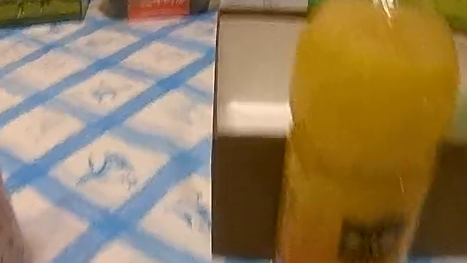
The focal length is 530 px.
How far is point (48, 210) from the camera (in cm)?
44.4
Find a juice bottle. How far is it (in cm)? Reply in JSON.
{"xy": [363, 141], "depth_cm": 24.3}
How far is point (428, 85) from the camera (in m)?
0.232
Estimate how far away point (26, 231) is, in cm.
42.3
